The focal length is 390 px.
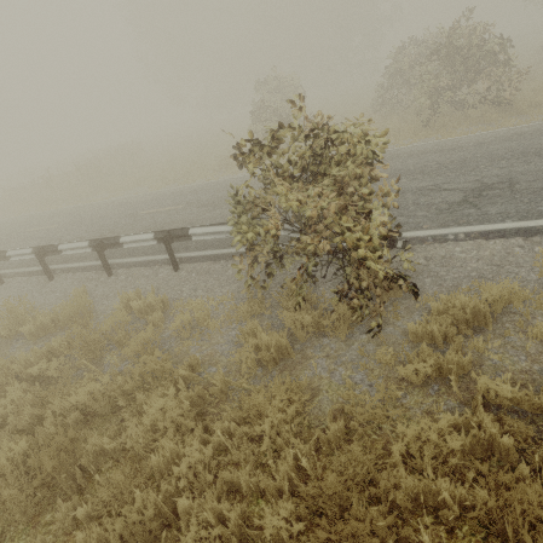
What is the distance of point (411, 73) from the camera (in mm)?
17846

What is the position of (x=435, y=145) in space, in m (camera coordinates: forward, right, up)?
(11.94, 5.02, 3.88)

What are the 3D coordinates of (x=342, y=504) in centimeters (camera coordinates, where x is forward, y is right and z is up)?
(333, 59, -195)

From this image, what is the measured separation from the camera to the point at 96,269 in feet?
32.1

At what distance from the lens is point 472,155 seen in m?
9.94

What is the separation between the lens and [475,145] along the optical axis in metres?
10.7

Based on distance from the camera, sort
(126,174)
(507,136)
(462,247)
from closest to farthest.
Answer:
(462,247) → (507,136) → (126,174)

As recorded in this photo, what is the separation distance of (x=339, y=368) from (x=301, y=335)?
72cm

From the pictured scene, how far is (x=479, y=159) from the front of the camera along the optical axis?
952 cm

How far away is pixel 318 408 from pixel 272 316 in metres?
1.91

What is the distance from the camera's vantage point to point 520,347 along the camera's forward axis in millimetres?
4339

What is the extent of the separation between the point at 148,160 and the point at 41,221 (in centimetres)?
1233

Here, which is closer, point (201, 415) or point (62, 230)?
point (201, 415)

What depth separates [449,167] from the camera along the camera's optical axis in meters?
9.51

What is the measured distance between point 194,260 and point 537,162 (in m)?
7.69

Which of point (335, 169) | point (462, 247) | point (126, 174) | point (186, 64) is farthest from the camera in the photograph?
point (186, 64)

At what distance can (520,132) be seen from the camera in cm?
1095

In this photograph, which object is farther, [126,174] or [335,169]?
[126,174]

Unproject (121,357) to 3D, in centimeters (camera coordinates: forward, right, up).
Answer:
(601, -235, -133)

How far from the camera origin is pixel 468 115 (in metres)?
15.2

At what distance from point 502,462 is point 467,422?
1.26 feet

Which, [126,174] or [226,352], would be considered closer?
[226,352]
